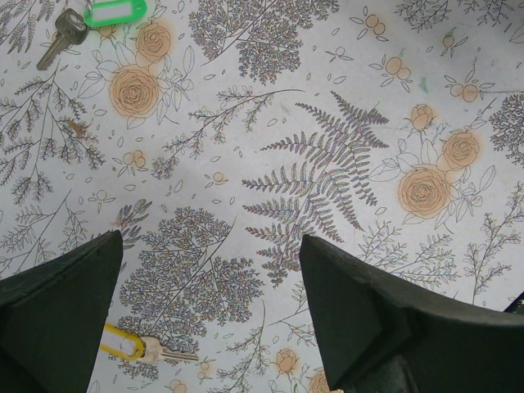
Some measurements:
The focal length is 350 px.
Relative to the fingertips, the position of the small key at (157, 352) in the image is lower.
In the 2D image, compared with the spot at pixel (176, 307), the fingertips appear higher.
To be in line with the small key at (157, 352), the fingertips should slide 4.5 cm to the left.
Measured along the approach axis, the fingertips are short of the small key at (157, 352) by 0.9 cm.
